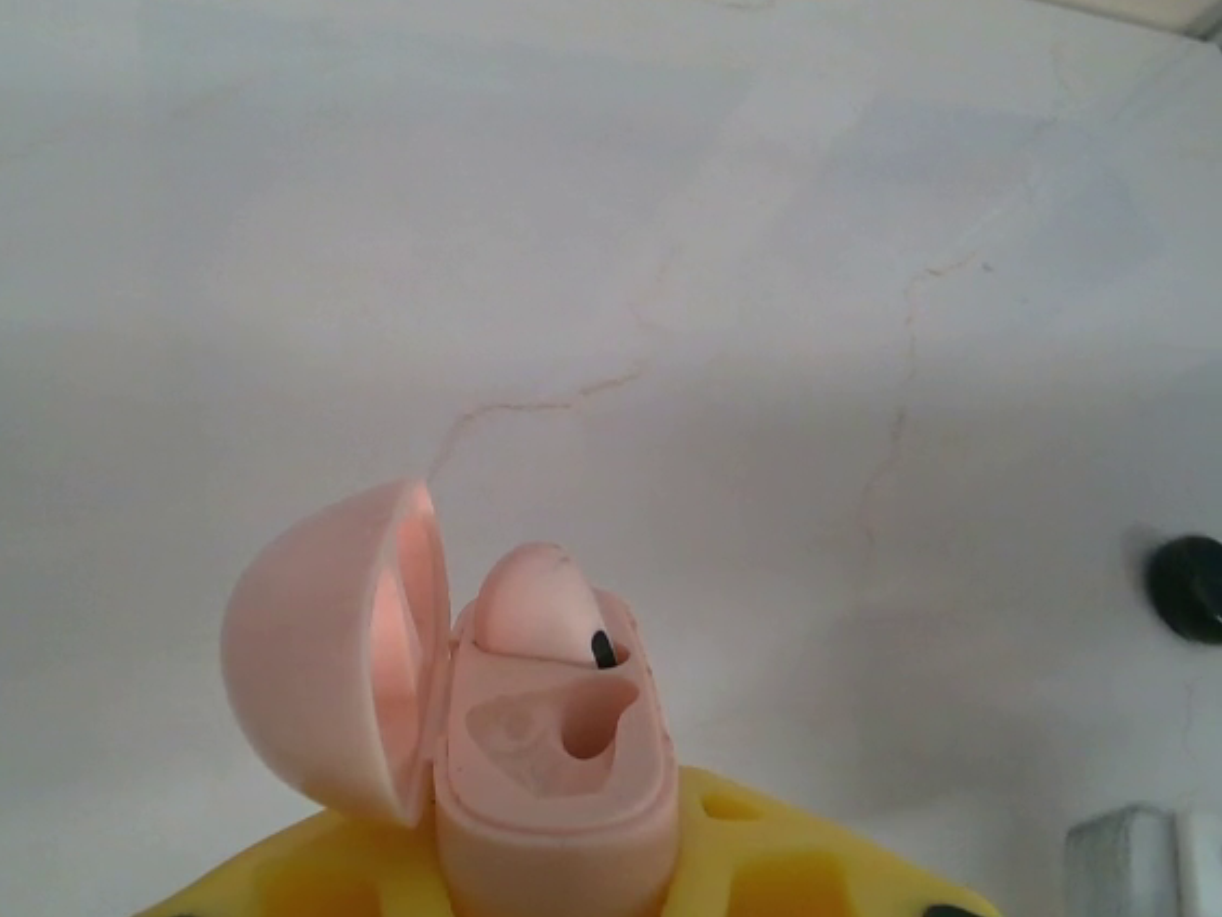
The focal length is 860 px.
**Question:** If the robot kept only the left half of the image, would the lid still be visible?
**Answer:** Yes.

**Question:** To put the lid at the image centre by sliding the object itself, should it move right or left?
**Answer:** Right.

